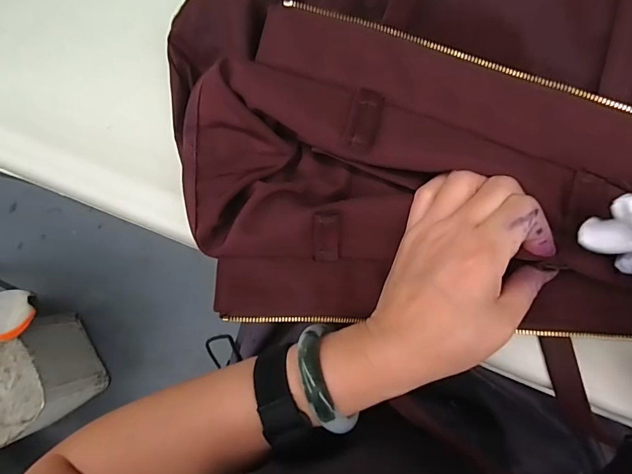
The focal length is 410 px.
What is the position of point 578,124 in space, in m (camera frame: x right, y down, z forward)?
(0.143, -0.061, 0.225)

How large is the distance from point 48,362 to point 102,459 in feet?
2.67

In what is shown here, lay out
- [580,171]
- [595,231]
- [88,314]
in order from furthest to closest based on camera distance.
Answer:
[88,314]
[580,171]
[595,231]

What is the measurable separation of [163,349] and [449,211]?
3.303 feet

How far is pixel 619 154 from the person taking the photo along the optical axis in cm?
21.9

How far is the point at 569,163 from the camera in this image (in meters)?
0.23

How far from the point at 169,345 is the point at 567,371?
3.263 feet

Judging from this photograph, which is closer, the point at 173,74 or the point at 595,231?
the point at 595,231

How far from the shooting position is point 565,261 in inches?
8.97

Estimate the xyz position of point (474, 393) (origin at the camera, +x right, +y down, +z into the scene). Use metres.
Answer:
(0.164, 0.162, 0.424)

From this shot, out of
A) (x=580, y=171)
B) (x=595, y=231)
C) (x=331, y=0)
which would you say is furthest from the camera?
(x=331, y=0)

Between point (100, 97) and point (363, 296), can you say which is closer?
point (363, 296)

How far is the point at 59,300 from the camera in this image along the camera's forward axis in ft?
3.63

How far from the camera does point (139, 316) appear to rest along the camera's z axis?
1.09m

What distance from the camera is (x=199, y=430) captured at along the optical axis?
9.47 inches

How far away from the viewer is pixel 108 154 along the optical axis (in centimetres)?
32.0

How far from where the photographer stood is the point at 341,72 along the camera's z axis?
0.23 meters

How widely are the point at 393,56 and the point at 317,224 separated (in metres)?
0.11

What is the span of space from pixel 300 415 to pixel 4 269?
122.5 cm

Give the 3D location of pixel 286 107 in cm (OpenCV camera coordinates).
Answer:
(-1.7, -7.2, 22.6)

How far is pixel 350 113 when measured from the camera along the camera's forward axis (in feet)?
0.76

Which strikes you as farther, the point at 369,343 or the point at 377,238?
the point at 377,238

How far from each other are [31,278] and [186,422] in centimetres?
111.4
